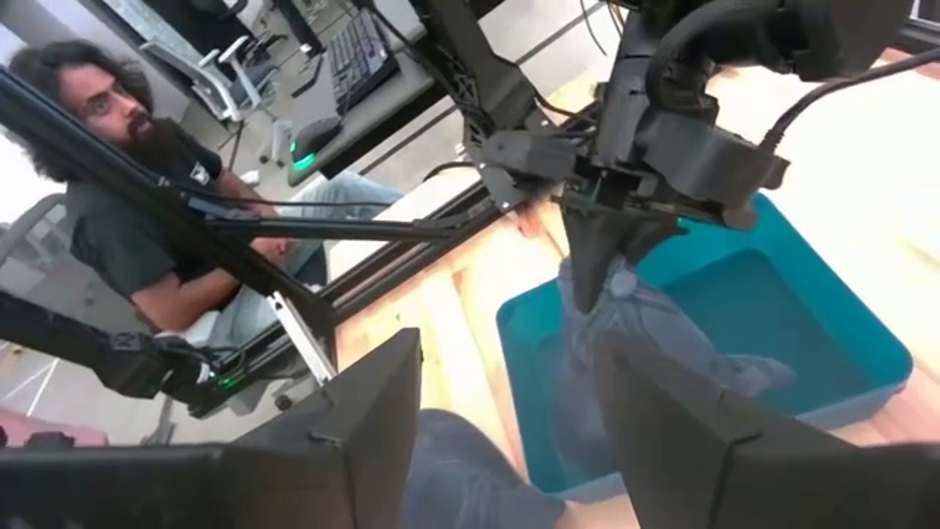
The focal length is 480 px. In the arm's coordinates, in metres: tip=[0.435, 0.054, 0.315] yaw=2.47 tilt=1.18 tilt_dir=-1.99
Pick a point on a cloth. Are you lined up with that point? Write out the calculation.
Cloth: pixel (635, 309)
Spot straight below the gripper: below the picture
Offset right in the picture ≈ 0.008 m
Offset up in the picture ≈ 0.120 m
Picture right, in the arm's axes = (cos(yaw), sin(yaw)) = (cos(2.47), sin(2.47)) = (-0.783, 0.622)
Picture up, in the arm's axes = (-sin(yaw), cos(yaw)) = (-0.622, -0.783)
Move = offset right × picture right + offset up × picture up = 0.008 × (-0.783, 0.622) + 0.120 × (-0.622, -0.783) = (-0.081, -0.089) m
Goal = tip + move = (0.435, 0.054) + (-0.081, -0.089) = (0.354, -0.035) m
Distance to move = √((-0.081)² + (-0.089)²) = 0.120 m
Lined up (within 0.02 m)? 0.120 ≥ 0.02, so no
